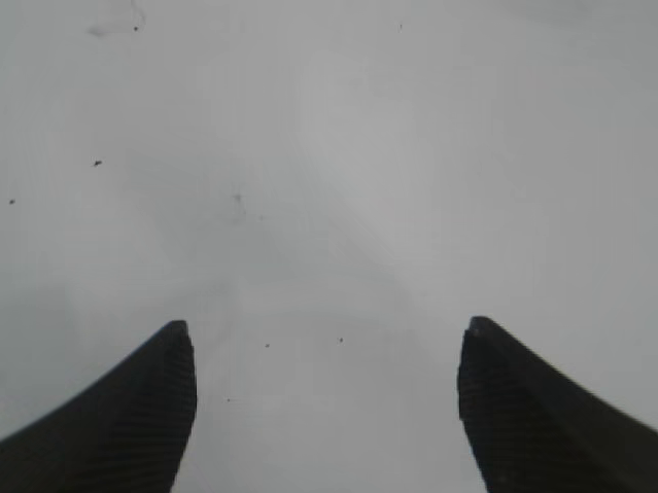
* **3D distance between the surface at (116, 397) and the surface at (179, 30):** 0.161 m.
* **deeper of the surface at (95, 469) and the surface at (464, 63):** The surface at (464, 63).
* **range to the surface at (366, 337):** 0.233 m.
